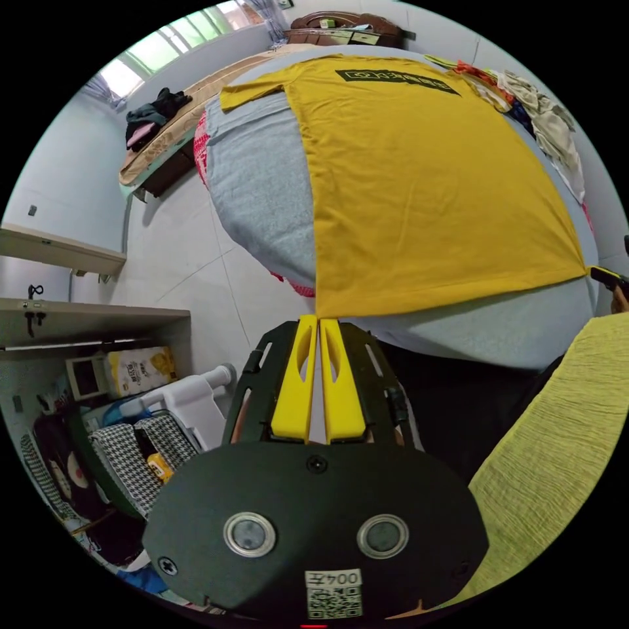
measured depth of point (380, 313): 163 millimeters.
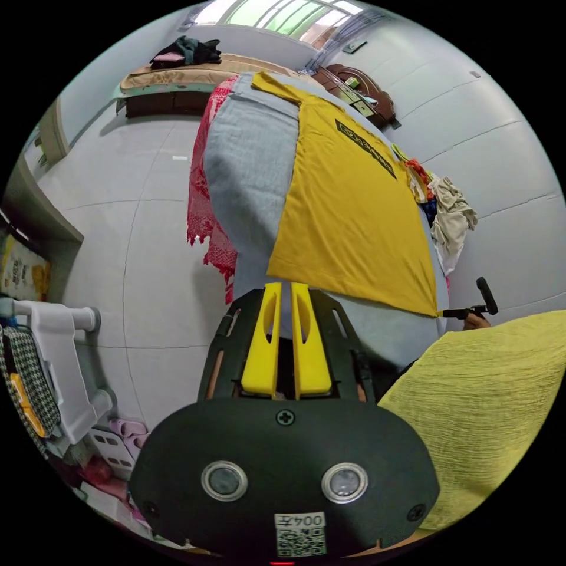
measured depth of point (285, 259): 180 millimeters.
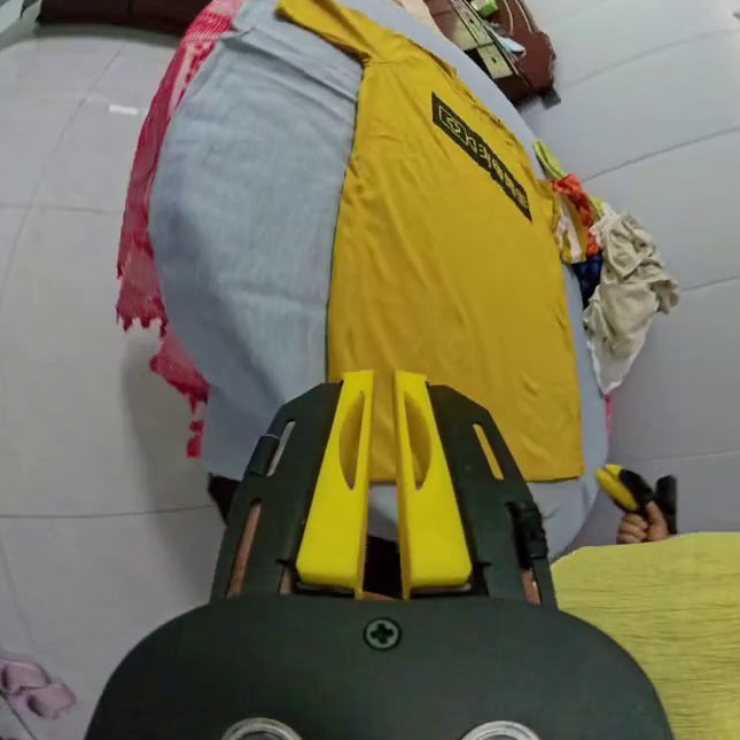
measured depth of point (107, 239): 739 millimeters.
